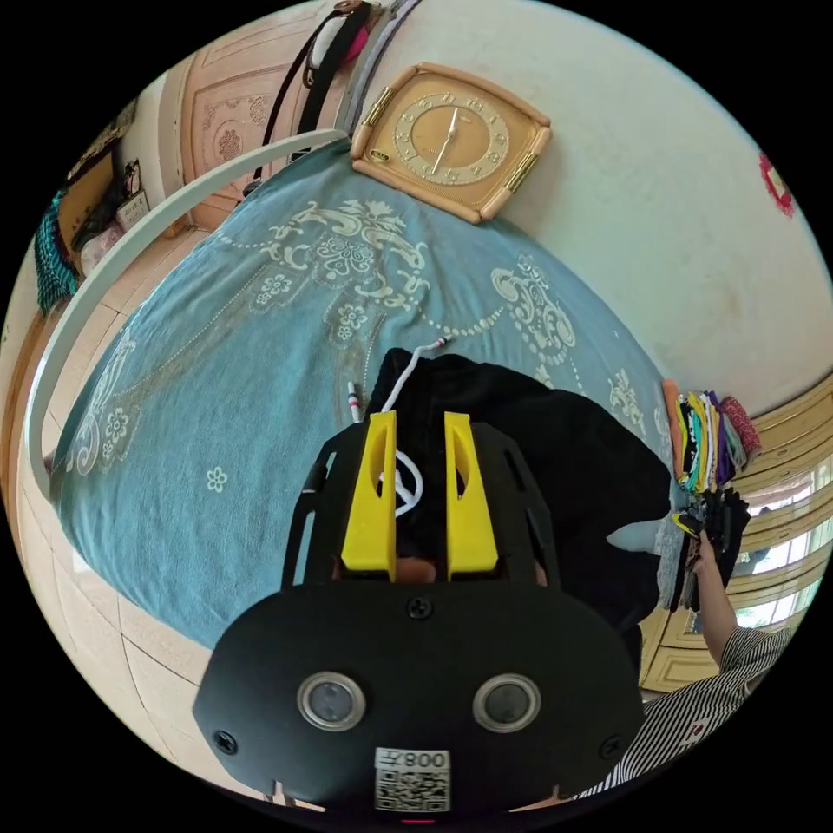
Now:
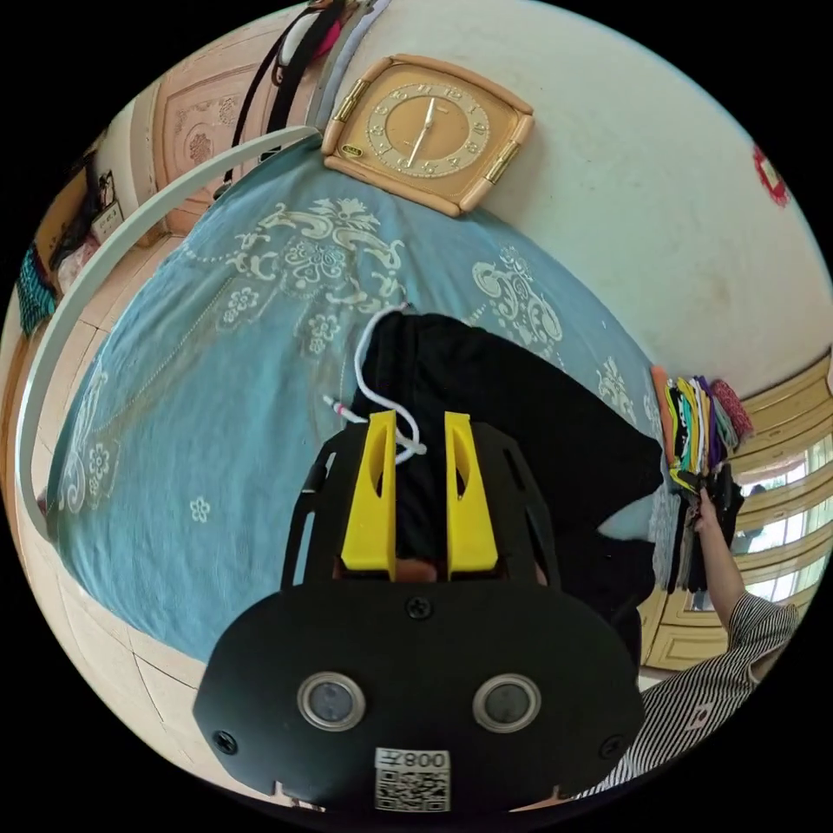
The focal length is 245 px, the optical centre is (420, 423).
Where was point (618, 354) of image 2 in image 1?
[630, 365]
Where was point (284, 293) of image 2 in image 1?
[315, 282]
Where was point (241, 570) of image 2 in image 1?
[252, 543]
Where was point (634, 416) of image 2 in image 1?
[644, 428]
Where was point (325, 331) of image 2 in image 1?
[353, 320]
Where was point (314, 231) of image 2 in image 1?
[344, 228]
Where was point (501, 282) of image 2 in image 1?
[519, 288]
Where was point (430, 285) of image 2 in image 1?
[452, 286]
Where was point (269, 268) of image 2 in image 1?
[301, 259]
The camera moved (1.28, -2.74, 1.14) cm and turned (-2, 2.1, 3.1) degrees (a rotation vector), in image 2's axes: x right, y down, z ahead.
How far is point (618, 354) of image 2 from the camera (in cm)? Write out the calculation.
Same point in image 1: (630, 365)
Lens distortion: too large to triangulate
Estimated depth: about 69.8 cm
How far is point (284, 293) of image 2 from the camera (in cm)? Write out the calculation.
Same point in image 1: (315, 282)
Lens distortion: too large to triangulate
Estimated depth: about 28.4 cm
